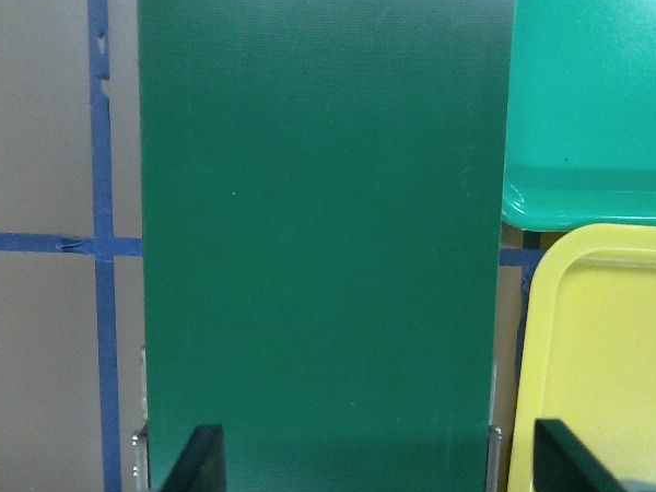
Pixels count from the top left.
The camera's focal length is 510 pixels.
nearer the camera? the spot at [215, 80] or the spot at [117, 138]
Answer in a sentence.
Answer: Comparing how far the spot at [215, 80] and the spot at [117, 138] are from the camera, the nearer is the spot at [215, 80].
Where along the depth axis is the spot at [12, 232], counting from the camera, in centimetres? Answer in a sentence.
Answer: From where the picture was taken, the spot at [12, 232] is about 27.6 centimetres away.
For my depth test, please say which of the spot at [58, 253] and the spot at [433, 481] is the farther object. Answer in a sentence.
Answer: Of the spot at [58, 253] and the spot at [433, 481], the more distant from the viewpoint is the spot at [58, 253].
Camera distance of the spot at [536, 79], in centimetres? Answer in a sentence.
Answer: The distance between the lens and the spot at [536, 79] is 27.5 centimetres.
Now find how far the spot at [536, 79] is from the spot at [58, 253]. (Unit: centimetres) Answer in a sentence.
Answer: A straight line from the spot at [58, 253] to the spot at [536, 79] would be 27.6 centimetres long.
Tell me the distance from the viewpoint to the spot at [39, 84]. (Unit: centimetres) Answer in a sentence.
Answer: Relative to the camera, the spot at [39, 84] sits at a depth of 26.7 centimetres.
